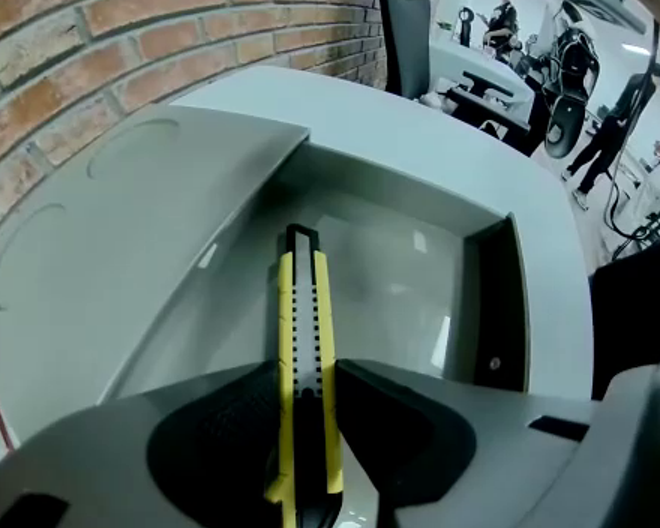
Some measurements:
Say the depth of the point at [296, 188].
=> Roughly 17.7 cm.
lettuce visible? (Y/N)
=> N
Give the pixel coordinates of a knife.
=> [302, 297]
